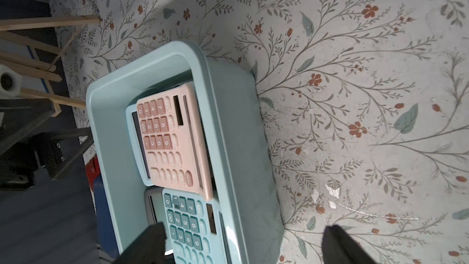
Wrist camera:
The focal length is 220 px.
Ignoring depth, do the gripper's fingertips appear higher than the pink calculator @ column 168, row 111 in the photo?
No.
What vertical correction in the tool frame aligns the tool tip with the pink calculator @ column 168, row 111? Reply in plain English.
In the end effector's frame, the vertical correction needed to align with the pink calculator @ column 168, row 111 is 2.7 centimeters down.
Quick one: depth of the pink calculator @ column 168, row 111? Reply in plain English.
The distance from the camera to the pink calculator is 25.9 centimeters.
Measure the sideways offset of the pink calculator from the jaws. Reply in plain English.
The TCP must translate sideways to align with the pink calculator, by 9.4 centimeters to the left.
